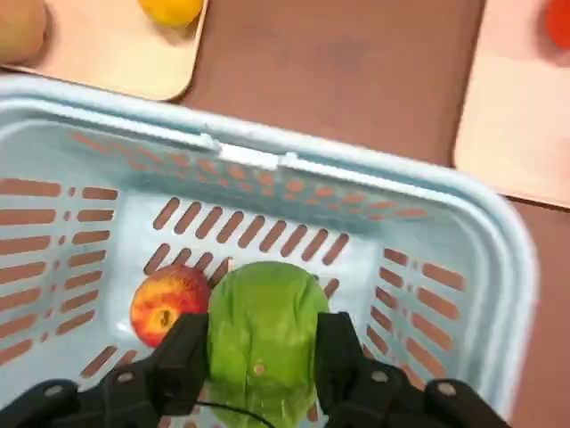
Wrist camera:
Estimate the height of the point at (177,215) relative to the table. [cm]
It's 0.0 centimeters up.
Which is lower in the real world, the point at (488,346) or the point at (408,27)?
The point at (408,27) is lower.
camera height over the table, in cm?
It's 35.0 centimeters up.
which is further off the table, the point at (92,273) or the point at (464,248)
The point at (464,248) is higher.
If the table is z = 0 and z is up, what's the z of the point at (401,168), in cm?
Its height is 17.9 centimeters.
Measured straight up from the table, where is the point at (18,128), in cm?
Its height is 16.3 centimeters.
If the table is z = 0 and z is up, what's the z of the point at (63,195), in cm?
Its height is 9.4 centimeters.
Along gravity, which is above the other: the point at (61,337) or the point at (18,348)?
The point at (18,348) is higher.
